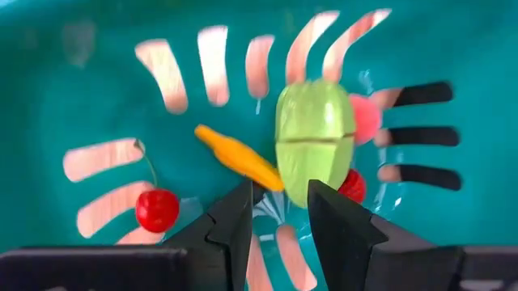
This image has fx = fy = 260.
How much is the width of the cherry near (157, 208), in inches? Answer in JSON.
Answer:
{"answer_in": 0.9}
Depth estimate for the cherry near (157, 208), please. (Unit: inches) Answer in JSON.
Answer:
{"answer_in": 5.9}
